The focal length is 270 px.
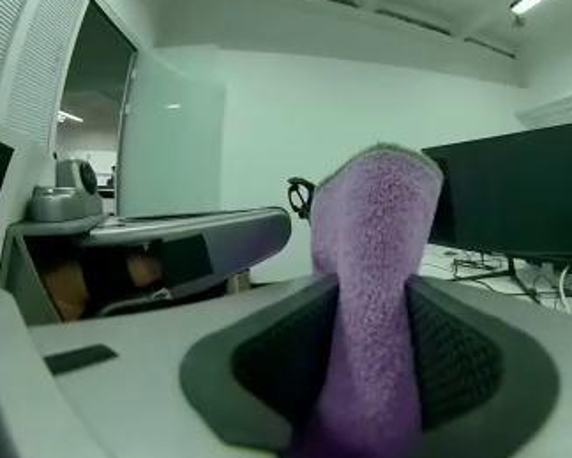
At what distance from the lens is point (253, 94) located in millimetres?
2587

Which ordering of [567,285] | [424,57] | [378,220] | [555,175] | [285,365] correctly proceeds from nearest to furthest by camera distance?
1. [285,365]
2. [378,220]
3. [555,175]
4. [567,285]
5. [424,57]

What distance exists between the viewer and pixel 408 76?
261.8cm

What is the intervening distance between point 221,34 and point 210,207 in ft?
6.206

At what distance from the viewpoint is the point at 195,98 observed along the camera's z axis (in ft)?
7.921

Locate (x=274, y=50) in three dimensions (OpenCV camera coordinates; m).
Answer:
(-0.235, -1.916, 2.564)

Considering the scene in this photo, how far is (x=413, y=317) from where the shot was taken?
0.093 metres

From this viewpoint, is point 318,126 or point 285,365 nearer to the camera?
point 285,365

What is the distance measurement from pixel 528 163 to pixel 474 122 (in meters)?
3.047

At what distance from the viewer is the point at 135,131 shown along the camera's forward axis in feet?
7.887

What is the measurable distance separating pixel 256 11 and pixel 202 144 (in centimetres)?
172.3

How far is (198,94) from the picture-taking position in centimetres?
241.6

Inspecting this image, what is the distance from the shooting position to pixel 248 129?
8.588ft

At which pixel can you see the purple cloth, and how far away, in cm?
(368,278), 10.3 cm

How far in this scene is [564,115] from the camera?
6.656 ft

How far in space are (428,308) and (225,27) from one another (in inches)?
133.85

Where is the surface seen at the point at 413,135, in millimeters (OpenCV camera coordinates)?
(1449, -1037, 2677)

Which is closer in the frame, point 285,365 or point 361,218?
point 285,365
